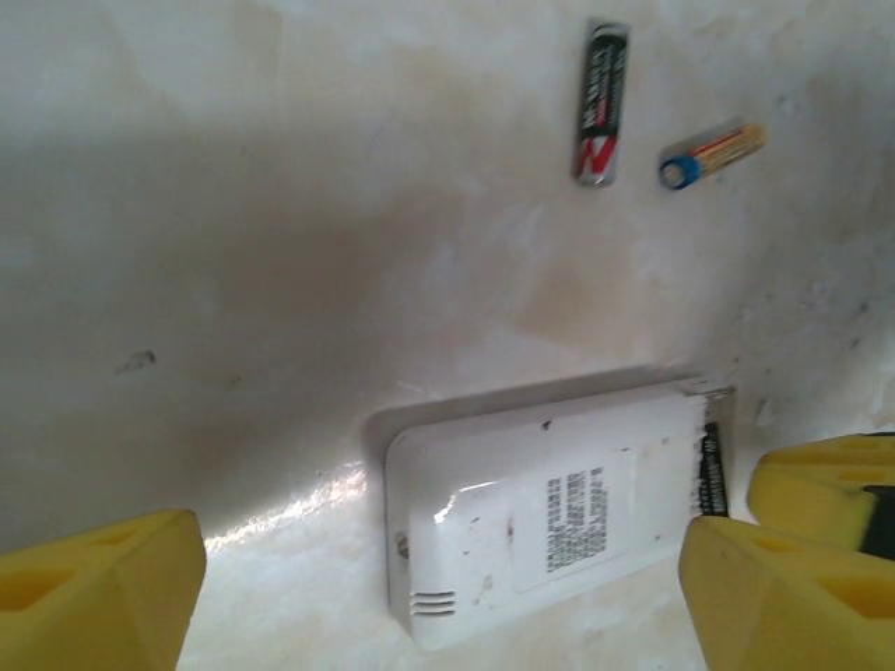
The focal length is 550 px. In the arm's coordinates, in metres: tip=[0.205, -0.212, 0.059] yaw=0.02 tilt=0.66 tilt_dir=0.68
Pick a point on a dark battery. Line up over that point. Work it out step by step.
Dark battery: at (607, 38)
Going straight down, the gripper lands at: (347, 473)
Offset right in the picture: about 0.072 m
Offset up in the picture: about 0.114 m
Picture right, in the arm's axes = (cos(yaw), sin(yaw)) = (cos(0.02), sin(0.02)) = (1.000, 0.020)
Picture up, in the arm's axes = (-sin(yaw), cos(yaw)) = (-0.020, 1.000)
Move = offset right * picture right + offset up * picture up = 0.072 * (1.000, 0.020) + 0.114 * (-0.020, 1.000) = (0.070, 0.115) m
Target = tip + move = (0.205, -0.212) + (0.070, 0.115) = (0.275, -0.097) m
Length of the move = sqrt(0.070^2 + 0.115^2) = 0.135 m
Lined up to begin with (within 0.02 m)? 0.135 >= 0.02, so no
